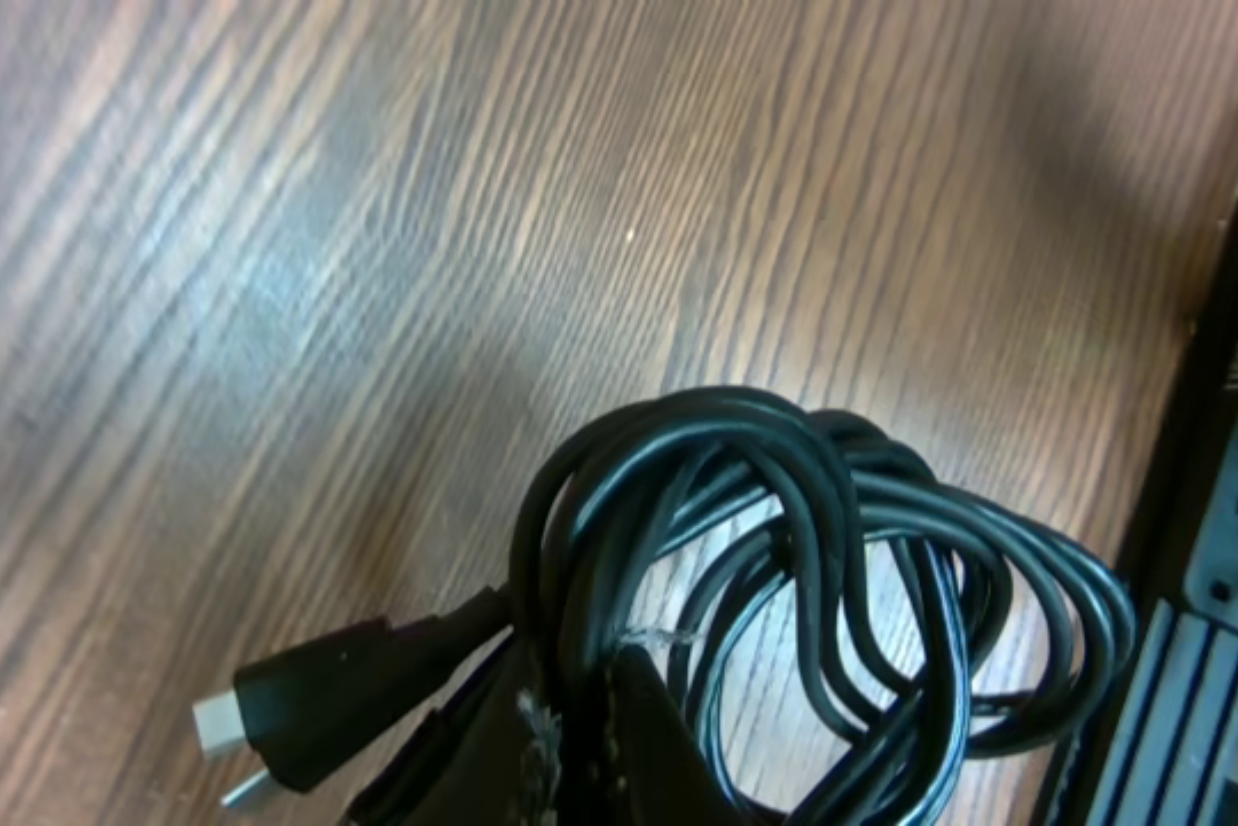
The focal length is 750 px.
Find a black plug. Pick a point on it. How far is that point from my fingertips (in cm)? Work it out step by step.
Where the fingertips would meet: at (588, 678), depth ≈ 9.5 cm
Black plug: at (315, 698), depth ≈ 10.6 cm
Ahead = object depth - fingertip depth = 10.6 - 9.5 = 1.1 cm
Right of the fingertips ≈ -3.9 cm
Down from the fingertips ≈ 0.7 cm
Total distance = sqrt(ahead^2 + right^2 + down^2) = sqrt(1.1^2 + (-3.9)^2 + 0.7^2) = 4.1 cm
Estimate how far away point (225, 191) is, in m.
0.189
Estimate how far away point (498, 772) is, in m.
0.063
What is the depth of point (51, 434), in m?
0.180
